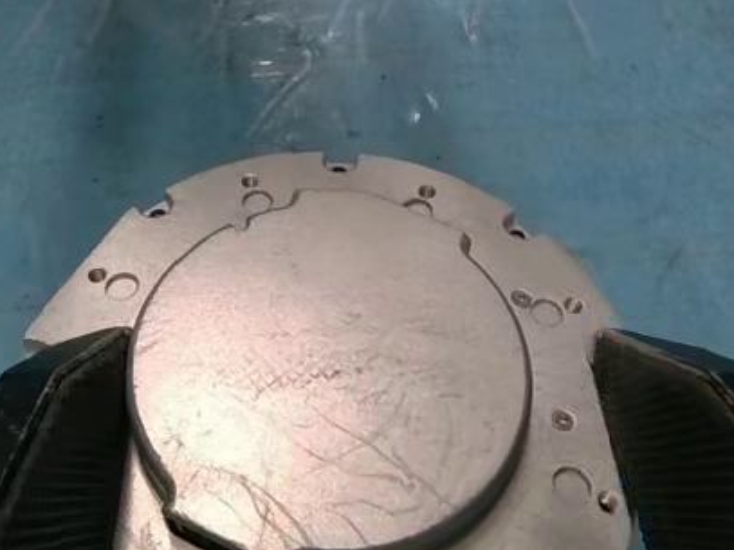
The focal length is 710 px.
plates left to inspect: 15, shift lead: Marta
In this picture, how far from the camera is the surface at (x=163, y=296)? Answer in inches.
approximately 3.8 in
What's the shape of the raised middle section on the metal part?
It's roughly circular, with a few small notches and steps along its edge.
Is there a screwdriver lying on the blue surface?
No, there's no screwdriver in view.
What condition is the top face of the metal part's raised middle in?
It's scuffed and scratched.
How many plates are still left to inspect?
There are 15 plates left to inspect.
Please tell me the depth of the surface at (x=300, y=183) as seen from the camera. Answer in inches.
approximately 4.7 in
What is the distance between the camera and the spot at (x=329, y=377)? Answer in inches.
approximately 3.6 in
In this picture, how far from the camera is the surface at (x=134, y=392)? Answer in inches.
approximately 3.4 in
